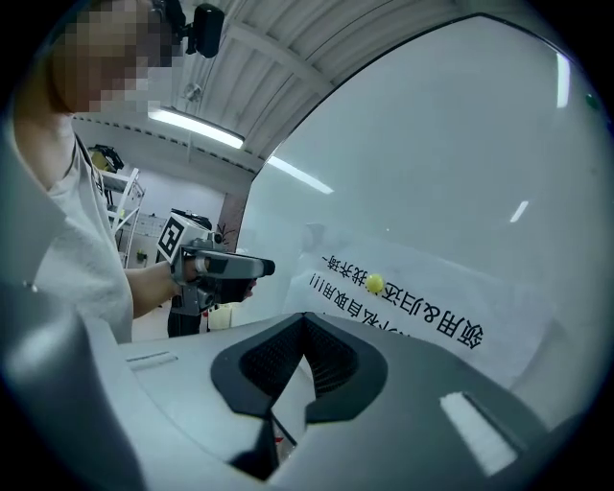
Question: Give me the range from the camera to the point at (x=185, y=182).
Answer: Estimated at 182.5 inches.

Question: Could you tell me how far apart the point at (x=185, y=182) and the point at (x=184, y=307) really are?
Answer: I'd say 276.5 inches.

Question: Depth check: is the point at (x=279, y=306) in front of the point at (x=184, y=307) from the camera's point of view?
Answer: No

Question: How far is the point at (x=350, y=243) from where the picture was taken?
Answer: 6.9 inches or so.

Question: Now determine: the point at (x=328, y=195) or the point at (x=226, y=131), which is farther from the camera?
Answer: Looks like the point at (x=226, y=131).

Question: How far back from the lens is the point at (x=216, y=160)?
Answer: It's 79.5 inches away.

Question: Estimate the real-world distance between the point at (x=350, y=243) and the point at (x=279, y=306).
Answer: roughly 7.5 inches

